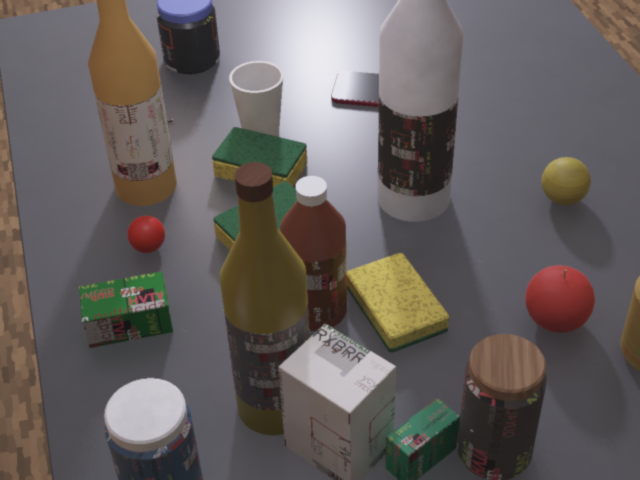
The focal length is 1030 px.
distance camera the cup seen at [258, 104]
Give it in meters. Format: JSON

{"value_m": 1.282}

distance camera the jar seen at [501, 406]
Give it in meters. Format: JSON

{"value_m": 0.882}

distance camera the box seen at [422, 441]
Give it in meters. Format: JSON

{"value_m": 0.936}

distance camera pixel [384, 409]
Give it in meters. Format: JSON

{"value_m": 0.934}

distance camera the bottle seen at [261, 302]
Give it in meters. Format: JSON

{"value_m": 0.878}

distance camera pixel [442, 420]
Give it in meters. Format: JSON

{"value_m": 0.952}

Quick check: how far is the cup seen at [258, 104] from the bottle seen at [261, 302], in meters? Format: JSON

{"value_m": 0.462}

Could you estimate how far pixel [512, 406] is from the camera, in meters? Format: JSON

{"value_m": 0.881}

